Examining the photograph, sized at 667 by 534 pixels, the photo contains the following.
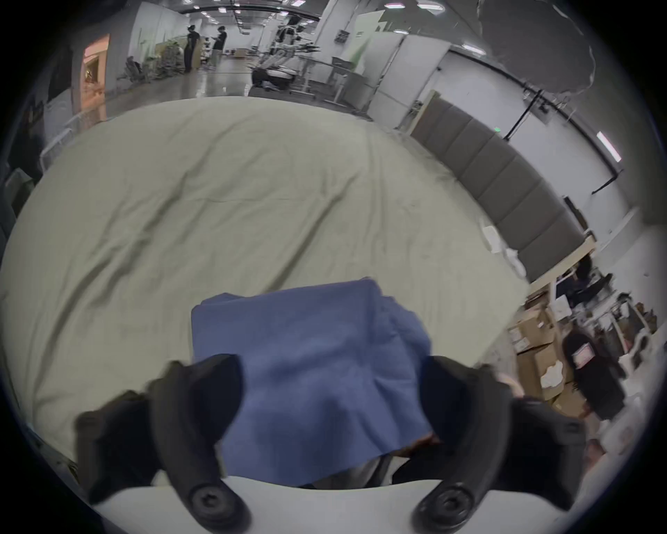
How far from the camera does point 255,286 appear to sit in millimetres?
214

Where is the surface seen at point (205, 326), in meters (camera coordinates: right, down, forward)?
(-0.124, 0.057, 0.160)

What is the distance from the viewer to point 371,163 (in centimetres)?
51.7

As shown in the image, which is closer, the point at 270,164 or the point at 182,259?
the point at 182,259

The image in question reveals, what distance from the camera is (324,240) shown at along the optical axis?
11.39 inches

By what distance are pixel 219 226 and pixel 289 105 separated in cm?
76.5

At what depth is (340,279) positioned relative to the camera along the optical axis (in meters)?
0.26

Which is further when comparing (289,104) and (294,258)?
(289,104)

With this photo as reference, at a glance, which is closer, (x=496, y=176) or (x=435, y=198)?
(x=435, y=198)

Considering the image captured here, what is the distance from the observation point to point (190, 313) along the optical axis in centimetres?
17.1

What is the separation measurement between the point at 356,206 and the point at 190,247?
11.39 inches

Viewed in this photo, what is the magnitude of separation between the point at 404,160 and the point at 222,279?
74.3 centimetres

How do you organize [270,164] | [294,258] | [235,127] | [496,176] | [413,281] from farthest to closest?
[496,176] → [235,127] → [270,164] → [413,281] → [294,258]

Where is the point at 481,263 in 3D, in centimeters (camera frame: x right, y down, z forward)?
(41.5, -1.4, 45.4)

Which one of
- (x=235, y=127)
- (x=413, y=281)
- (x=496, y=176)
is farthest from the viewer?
(x=496, y=176)

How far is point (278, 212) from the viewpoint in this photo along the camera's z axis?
287 millimetres

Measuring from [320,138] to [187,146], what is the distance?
0.37 metres

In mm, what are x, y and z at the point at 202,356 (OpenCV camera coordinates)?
(-122, 83, 146)

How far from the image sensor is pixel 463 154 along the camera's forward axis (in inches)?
30.22

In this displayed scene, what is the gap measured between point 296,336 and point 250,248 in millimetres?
128

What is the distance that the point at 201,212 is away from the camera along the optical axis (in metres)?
0.24

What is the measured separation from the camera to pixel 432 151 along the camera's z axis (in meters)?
0.93

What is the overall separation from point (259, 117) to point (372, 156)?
394 millimetres
